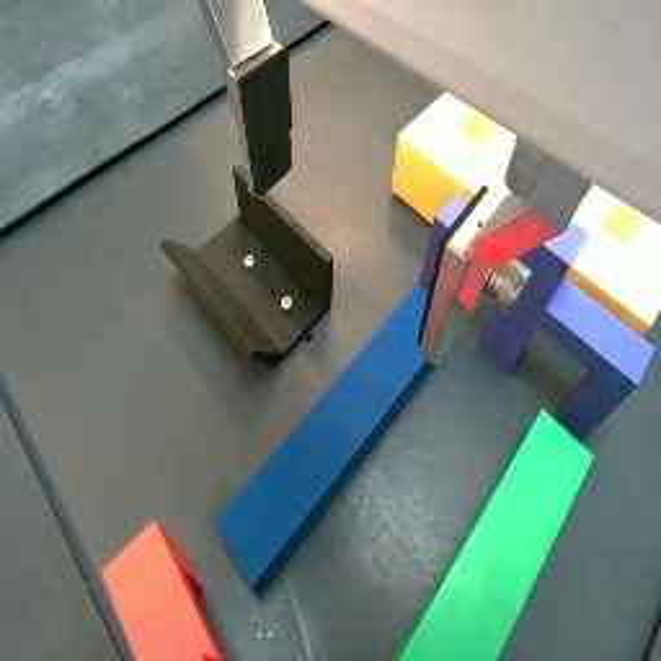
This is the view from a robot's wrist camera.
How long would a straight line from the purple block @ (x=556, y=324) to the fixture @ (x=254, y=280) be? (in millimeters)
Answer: 239
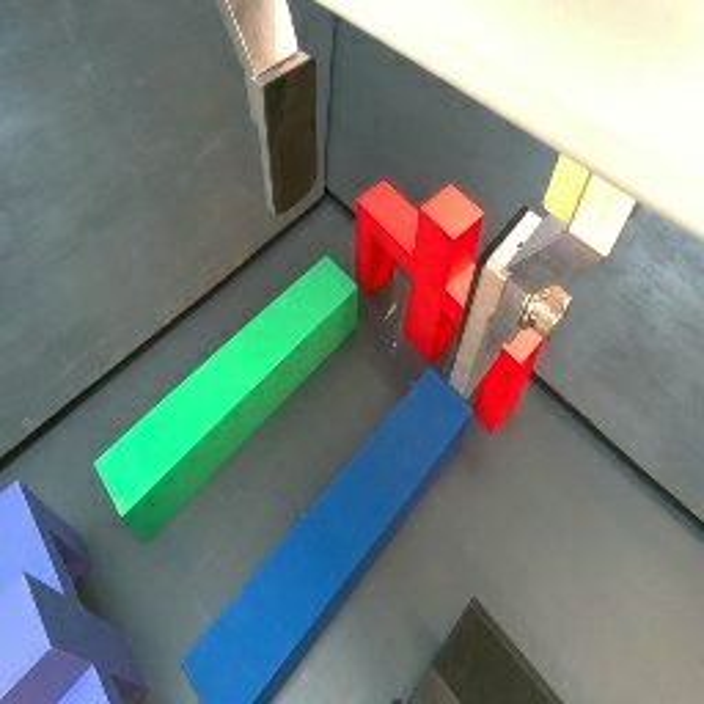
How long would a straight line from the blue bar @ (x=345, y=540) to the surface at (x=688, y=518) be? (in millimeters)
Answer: 237
